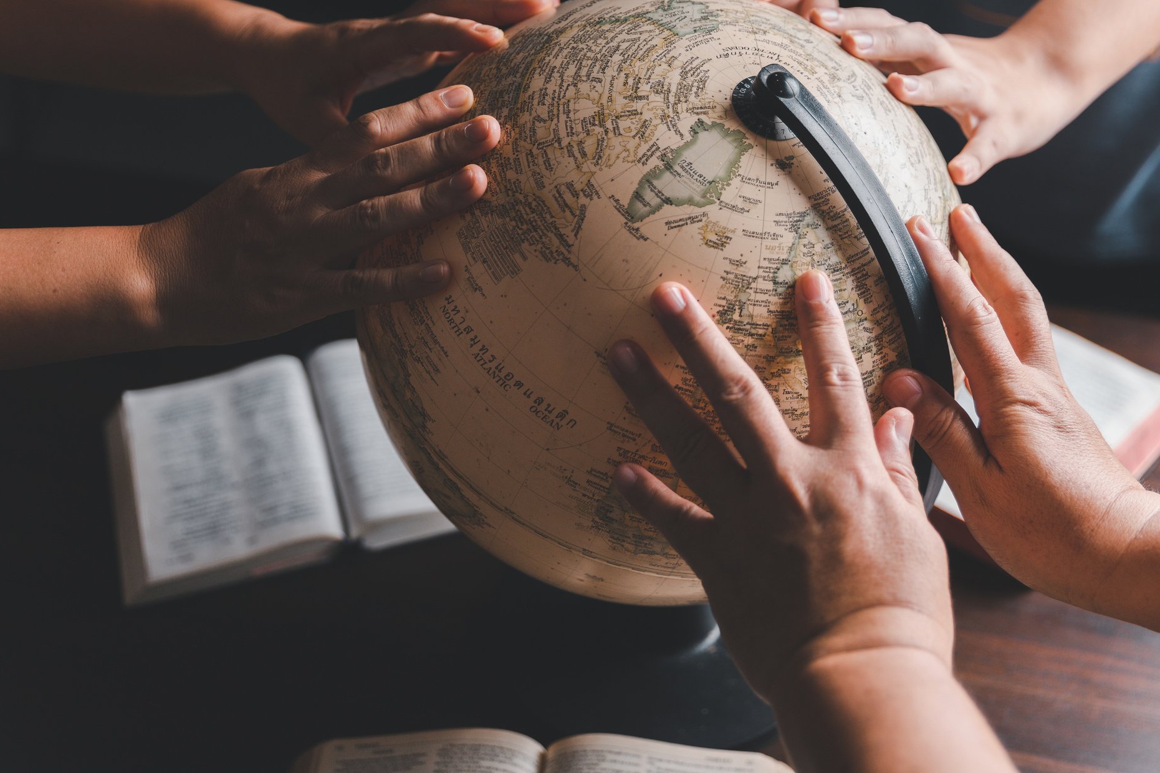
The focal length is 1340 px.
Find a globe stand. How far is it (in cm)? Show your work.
Position in the image: (623, 670)
Opposite edges: (498, 638), (771, 713)
Apparent size = √((771 - 498)² + (713 - 638)²) = 283 px
Real size ≈ 16.5 cm
Distance from the camera = focal length × real size / apparent size = 1340 × 16.5 / 283 = 78.1 cm
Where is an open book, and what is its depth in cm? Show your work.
Position in the image: (255, 475)
Opposite edges: (114, 500), (393, 449)
Apparent size = √((393 - 114)² + (500 - 449)²) = 284 px
Real size ≈ 18.6 cm
Distance from the camera = focal length × real size / apparent size = 1340 × 18.6 / 284 = 87.8 cm
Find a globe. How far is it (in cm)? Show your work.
Position in the image: (599, 254)
Opposite edges: (457, 525), (793, 17)
Apparent size = √((793 - 457)² + (525 - 17)²) = 609 px
Real size ≈ 28.5 cm
Distance from the camera = focal length × real size / apparent size = 1340 × 28.5 / 609 = 62.7 cm
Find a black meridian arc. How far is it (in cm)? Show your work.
Position in the image: (869, 211)
Opposite edges: (775, 64), (942, 482)
Apparent size = √((942 - 775)² + (482 - 64)²) = 450 px
Real size ≈ 20.7 cm
Distance from the camera = focal length × real size / apparent size = 1340 × 20.7 / 450 = 61.6 cm
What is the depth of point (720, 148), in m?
0.616
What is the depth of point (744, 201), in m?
0.611
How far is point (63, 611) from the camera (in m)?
0.805
